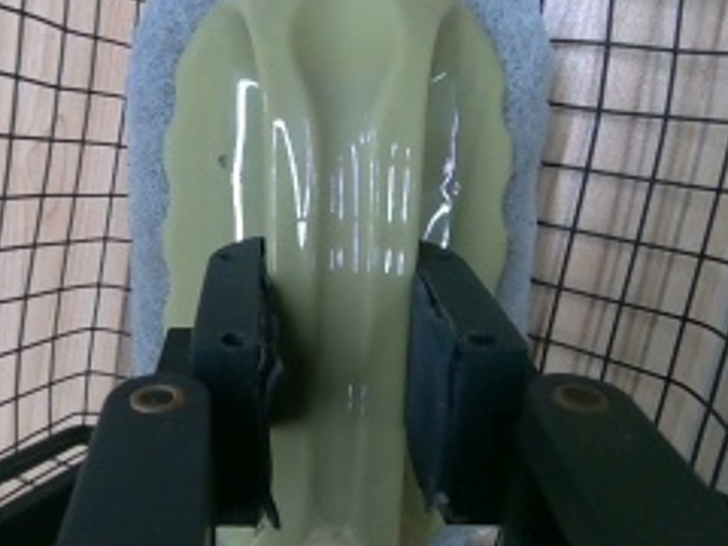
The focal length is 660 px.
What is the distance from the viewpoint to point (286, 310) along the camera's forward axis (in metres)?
0.091

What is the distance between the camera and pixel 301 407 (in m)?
0.092

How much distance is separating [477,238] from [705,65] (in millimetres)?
74

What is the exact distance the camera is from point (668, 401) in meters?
0.152

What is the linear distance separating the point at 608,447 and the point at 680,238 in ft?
0.301

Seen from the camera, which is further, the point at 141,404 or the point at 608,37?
the point at 608,37

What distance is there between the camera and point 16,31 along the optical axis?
18.5 centimetres

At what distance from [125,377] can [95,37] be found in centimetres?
9.8

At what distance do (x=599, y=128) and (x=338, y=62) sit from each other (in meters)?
0.079

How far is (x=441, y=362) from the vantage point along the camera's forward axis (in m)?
0.083

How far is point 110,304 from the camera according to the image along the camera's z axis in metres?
0.185

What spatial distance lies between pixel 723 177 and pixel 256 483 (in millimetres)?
113

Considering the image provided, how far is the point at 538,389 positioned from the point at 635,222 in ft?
0.272

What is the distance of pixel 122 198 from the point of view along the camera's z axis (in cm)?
18.0

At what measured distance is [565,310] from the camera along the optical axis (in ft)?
0.506

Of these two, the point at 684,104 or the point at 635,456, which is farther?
the point at 684,104

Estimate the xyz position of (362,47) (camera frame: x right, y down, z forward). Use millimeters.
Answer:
(0, -30, 89)

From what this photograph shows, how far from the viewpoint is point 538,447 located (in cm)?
7.1

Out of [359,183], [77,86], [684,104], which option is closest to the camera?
[359,183]

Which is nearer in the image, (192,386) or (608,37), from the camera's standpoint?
(192,386)

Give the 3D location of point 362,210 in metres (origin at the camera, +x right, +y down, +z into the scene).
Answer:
(-0.001, -0.008, 0.089)

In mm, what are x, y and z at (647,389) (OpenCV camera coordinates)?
(60, 25, 152)

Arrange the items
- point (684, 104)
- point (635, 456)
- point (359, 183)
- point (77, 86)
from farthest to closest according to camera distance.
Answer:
1. point (77, 86)
2. point (684, 104)
3. point (359, 183)
4. point (635, 456)
